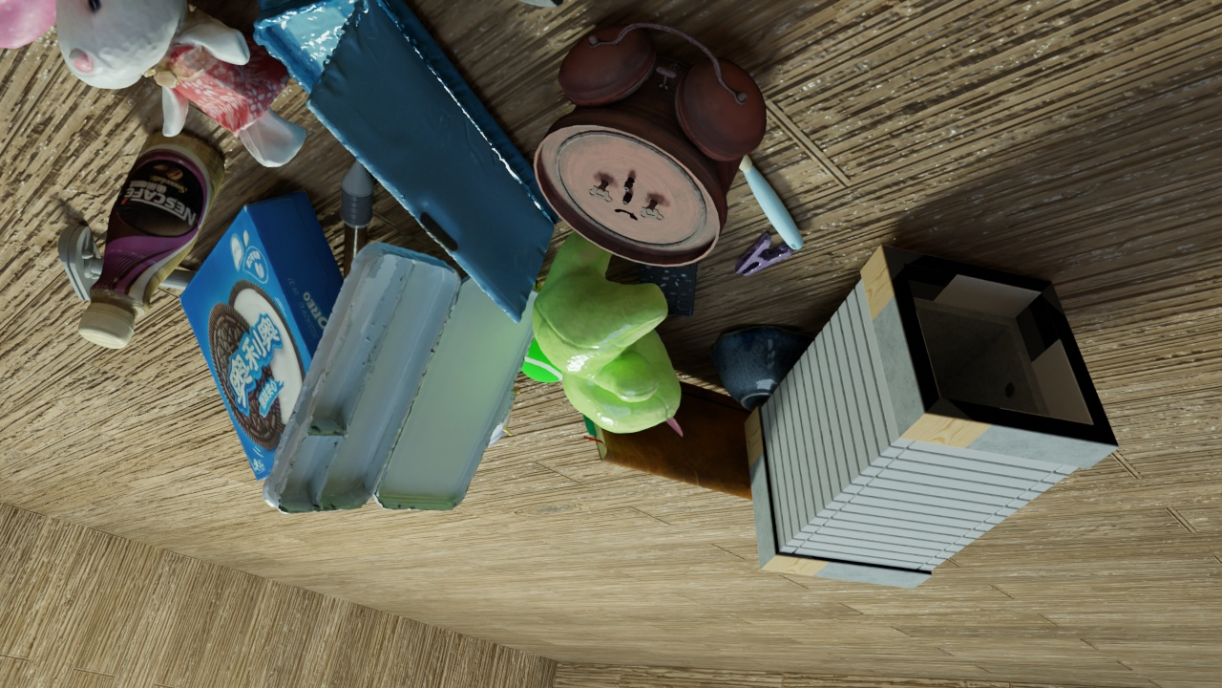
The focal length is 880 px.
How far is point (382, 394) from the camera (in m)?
0.643
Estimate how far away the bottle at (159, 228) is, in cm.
63.9
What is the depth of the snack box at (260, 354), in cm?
76.5
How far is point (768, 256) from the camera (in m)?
0.663
